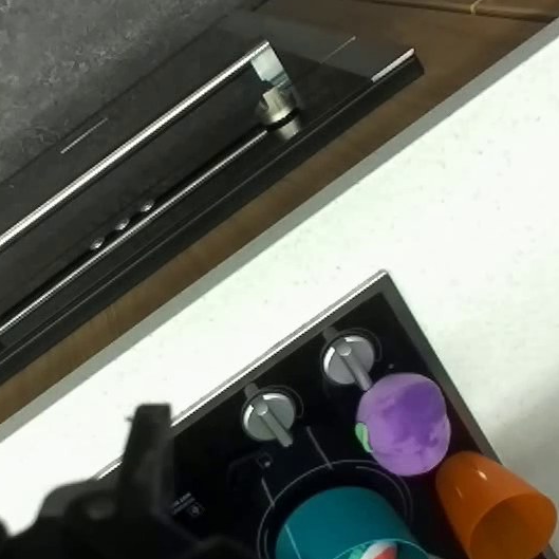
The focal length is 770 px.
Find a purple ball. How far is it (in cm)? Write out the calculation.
Location: (401, 410)
Endpoints: (396, 374), (410, 474)
Size in pixels = √((410 - 396)² + (474 - 374)²) = 101 px
Actual size ≈ 7.3 cm
Distance = focal length × actual size / size in pixels = 770 × 7.3 / 101 = 55.7 cm
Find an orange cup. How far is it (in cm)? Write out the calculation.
Location: (500, 513)
Endpoints: (453, 529), (531, 486)
Size in pixels = √((531 - 453)² + (529 - 486)²) = 89 px
Actual size ≈ 6.8 cm
Distance = focal length × actual size / size in pixels = 770 × 6.8 / 89 = 58.8 cm
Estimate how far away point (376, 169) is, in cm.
52.5
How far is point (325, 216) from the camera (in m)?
0.53
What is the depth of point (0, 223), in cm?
87.3
